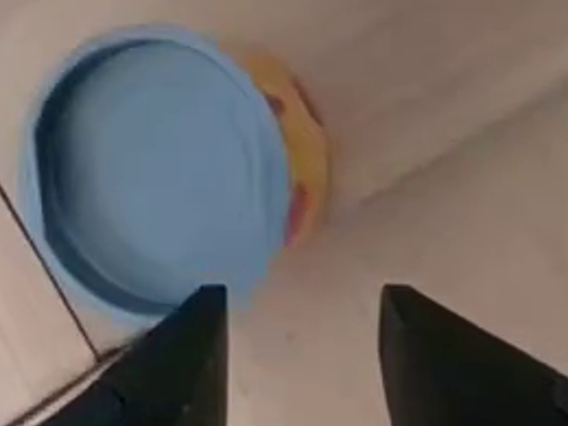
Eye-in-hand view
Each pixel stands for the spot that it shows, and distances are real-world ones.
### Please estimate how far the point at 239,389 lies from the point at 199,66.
Around 13.1 cm

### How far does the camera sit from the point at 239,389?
Around 24.1 cm

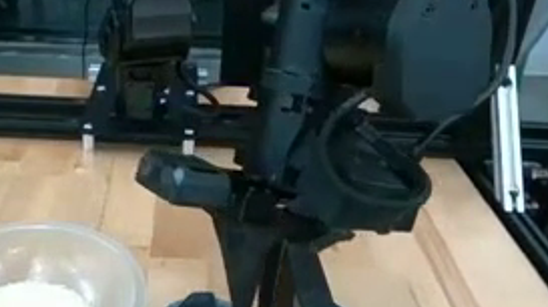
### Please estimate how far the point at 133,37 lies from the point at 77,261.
Around 24.9 cm

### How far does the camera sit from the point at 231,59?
Around 102.9 cm

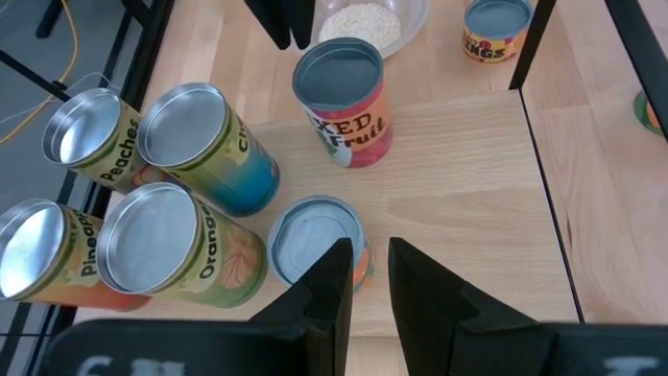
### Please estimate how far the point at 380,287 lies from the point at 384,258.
Around 2.2 cm

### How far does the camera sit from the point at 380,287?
Around 25.2 cm

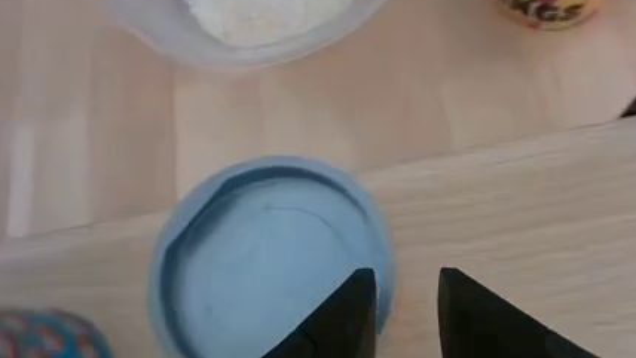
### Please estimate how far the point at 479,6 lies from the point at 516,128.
Around 7.4 cm

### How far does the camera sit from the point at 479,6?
Around 25.6 cm

